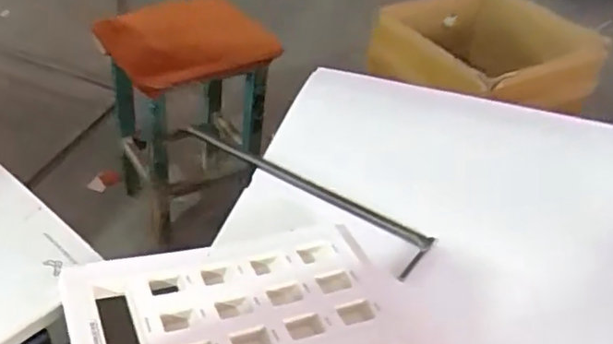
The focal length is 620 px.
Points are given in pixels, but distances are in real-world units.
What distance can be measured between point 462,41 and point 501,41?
84mm

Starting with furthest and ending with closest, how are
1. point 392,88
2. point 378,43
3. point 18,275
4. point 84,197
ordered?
point 84,197 > point 378,43 > point 392,88 > point 18,275

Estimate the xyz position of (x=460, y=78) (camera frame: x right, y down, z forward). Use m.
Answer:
(0.287, -0.178, 1.276)

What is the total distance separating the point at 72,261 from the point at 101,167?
3.402ft

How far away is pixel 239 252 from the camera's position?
0.764 meters

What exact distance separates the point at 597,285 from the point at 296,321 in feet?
1.291

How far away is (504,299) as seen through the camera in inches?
32.48

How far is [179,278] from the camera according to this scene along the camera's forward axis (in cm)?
71.3

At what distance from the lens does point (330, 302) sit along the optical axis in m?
0.728

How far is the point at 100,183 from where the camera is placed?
167.3cm

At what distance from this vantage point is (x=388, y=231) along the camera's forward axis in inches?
33.48

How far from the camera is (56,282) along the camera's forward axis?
667 millimetres

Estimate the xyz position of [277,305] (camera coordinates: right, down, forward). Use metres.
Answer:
(-0.035, 0.155, 0.714)

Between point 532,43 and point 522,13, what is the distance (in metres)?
0.092

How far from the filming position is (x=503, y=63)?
1.604 metres

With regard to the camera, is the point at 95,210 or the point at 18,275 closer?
the point at 18,275

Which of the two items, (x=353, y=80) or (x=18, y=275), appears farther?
(x=353, y=80)

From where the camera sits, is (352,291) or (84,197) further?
(84,197)

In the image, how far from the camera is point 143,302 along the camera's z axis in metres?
0.672

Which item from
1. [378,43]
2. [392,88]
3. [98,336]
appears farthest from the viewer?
[378,43]

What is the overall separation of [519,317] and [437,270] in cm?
10.8

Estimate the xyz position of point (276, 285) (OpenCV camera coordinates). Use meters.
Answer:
(-0.037, 0.135, 0.731)

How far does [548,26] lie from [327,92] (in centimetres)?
66.7
